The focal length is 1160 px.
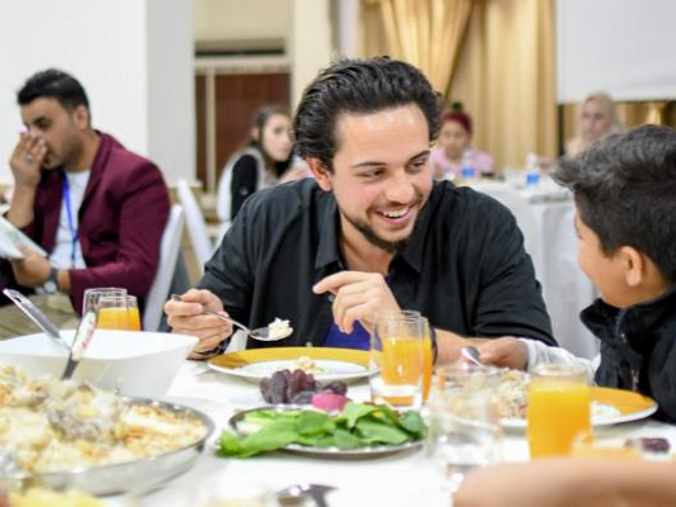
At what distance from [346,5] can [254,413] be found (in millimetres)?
10601

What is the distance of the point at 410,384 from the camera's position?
1.71m

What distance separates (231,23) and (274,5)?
0.57 meters

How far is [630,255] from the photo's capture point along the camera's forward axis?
2.02 m

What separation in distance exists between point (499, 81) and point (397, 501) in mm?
10203

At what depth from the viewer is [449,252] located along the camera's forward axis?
253cm

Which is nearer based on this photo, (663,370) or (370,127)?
(663,370)

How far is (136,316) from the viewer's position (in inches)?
85.5

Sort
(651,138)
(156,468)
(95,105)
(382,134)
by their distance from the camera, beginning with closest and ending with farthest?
(156,468) → (651,138) → (382,134) → (95,105)

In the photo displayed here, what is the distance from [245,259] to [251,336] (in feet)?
0.93

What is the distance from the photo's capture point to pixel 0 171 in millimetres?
6607

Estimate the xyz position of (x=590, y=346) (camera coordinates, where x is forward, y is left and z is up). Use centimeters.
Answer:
(478, -105, -39)

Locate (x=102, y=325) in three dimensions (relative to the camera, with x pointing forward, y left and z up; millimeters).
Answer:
(2130, 428, -130)

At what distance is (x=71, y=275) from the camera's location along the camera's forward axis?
12.7ft

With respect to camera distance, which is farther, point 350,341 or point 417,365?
point 350,341

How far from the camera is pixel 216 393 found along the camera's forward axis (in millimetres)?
1920

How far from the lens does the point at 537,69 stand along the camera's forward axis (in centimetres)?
1065

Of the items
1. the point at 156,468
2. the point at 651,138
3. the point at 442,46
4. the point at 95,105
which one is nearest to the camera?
the point at 156,468

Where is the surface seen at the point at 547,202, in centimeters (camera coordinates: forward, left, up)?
(564, -102, 25)

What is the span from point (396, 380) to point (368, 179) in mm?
818

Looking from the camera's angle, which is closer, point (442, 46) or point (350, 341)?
point (350, 341)

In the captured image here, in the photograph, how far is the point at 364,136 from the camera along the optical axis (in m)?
2.48

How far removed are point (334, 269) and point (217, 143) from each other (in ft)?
36.5
